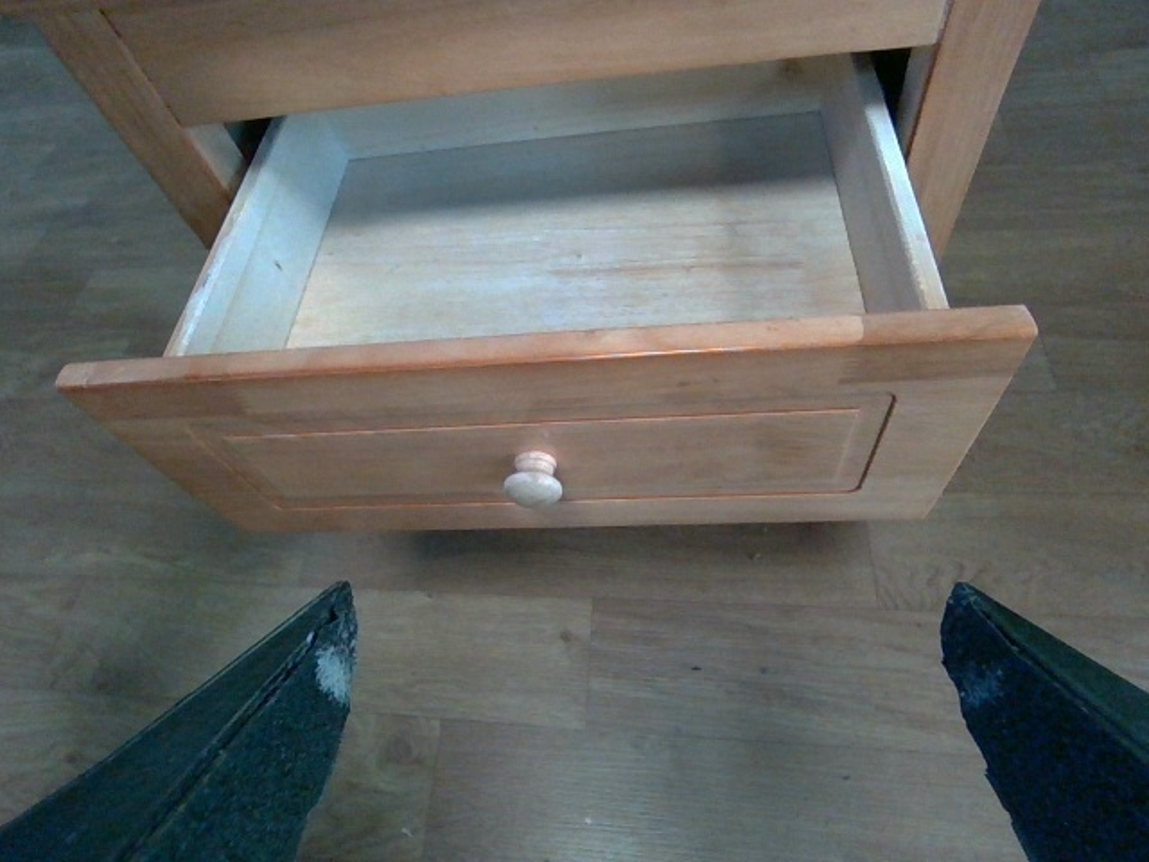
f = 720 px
Say the depth of the round knob. A rough figure will do. Tell me briefly. 301 mm or so.
I'm about to grab the round knob. How wide is it? A rough figure will do. Tell me briefly. Just about 20 mm.
Report the depth value at the drawer at x=665, y=282. A rough figure will do. Tell me briefly. About 406 mm from the camera.
